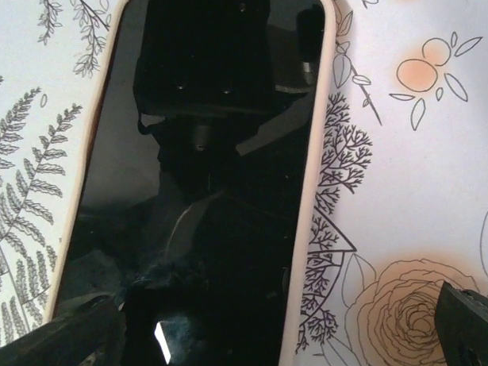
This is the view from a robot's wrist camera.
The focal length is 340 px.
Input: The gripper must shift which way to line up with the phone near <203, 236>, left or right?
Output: Left!
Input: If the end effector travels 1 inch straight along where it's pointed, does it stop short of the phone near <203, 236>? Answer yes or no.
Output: no
